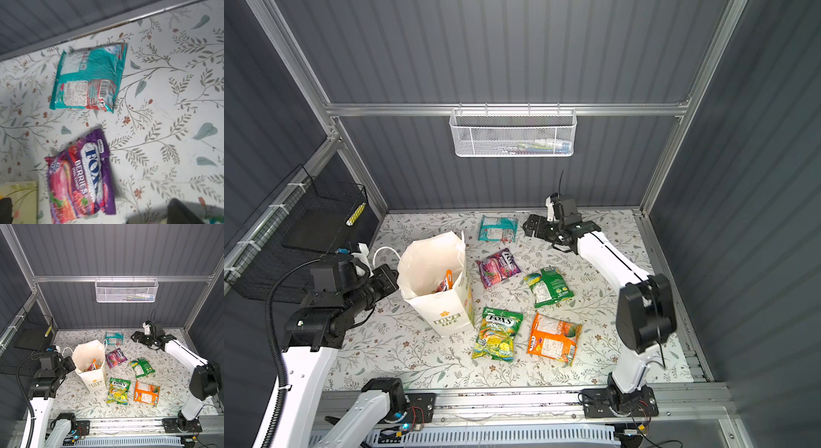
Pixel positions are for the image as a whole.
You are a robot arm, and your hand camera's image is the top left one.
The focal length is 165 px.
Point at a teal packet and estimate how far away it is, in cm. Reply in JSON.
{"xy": [89, 78], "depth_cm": 32.8}
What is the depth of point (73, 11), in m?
0.401
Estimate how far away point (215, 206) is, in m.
0.212
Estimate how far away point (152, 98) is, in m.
0.284
